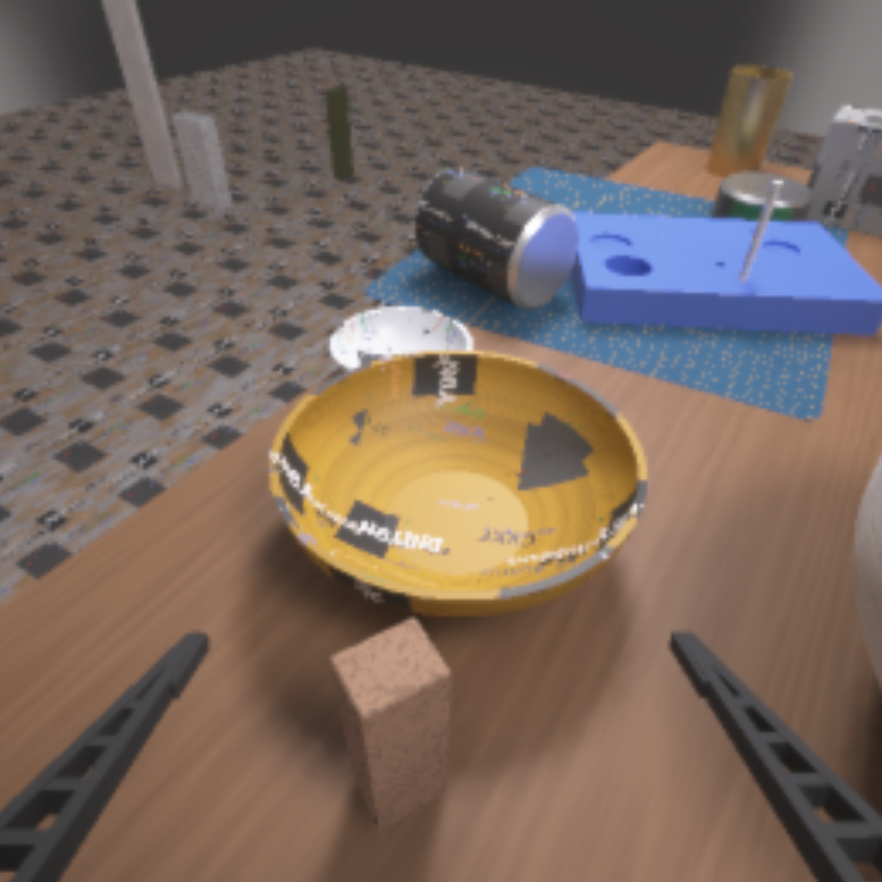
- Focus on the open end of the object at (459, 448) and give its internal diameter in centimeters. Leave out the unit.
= 15.9
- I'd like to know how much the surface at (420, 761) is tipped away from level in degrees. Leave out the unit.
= 90
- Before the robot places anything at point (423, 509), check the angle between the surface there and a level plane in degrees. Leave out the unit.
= 0
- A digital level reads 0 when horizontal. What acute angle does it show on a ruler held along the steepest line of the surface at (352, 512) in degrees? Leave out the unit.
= 30
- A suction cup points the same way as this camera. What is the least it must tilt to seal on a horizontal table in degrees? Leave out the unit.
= 51
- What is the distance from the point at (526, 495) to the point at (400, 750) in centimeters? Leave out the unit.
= 17.1
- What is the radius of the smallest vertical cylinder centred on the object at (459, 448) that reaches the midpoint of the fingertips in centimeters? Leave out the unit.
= 14.1
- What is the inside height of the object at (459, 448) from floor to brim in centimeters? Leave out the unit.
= 4.6
